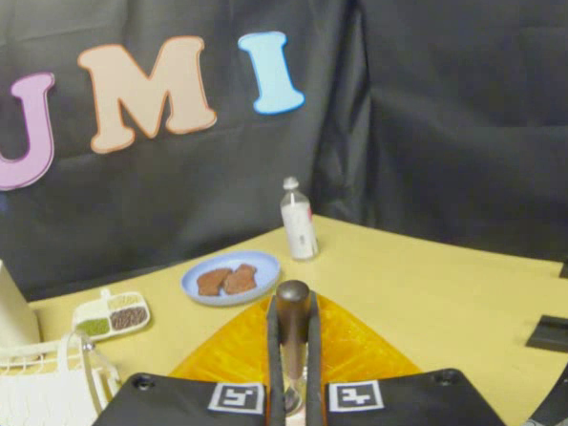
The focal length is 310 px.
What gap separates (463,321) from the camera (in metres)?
0.365

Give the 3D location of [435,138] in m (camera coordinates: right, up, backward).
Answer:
(0.544, 0.292, -0.996)

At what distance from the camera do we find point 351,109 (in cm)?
110.9

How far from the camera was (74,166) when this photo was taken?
2.233 ft

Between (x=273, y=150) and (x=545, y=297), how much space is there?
2.889 feet

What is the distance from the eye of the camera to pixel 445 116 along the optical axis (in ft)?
3.090

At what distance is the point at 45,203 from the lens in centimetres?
64.6

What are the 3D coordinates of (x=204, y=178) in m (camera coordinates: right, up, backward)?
(-0.234, 0.114, -0.895)

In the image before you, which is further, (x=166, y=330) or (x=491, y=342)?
(x=166, y=330)

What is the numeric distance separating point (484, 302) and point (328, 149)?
847mm

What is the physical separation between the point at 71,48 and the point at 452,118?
1.234m

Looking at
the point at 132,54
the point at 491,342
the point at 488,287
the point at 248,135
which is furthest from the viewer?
the point at 248,135

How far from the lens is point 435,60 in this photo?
89.3cm

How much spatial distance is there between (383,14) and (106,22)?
102.6 cm

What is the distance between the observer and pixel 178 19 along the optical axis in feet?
2.429

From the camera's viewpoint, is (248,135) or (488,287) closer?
(488,287)

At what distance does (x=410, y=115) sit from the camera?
104.3 centimetres

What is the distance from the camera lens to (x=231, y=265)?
2.344ft

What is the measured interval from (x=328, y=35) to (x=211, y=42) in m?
0.465

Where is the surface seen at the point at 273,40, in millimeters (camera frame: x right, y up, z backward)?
(-42, 676, -923)

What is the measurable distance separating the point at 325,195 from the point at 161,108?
2.159 feet

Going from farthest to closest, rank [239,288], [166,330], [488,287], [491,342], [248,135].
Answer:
[248,135] > [239,288] > [166,330] > [488,287] > [491,342]

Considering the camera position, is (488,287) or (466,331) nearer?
(466,331)
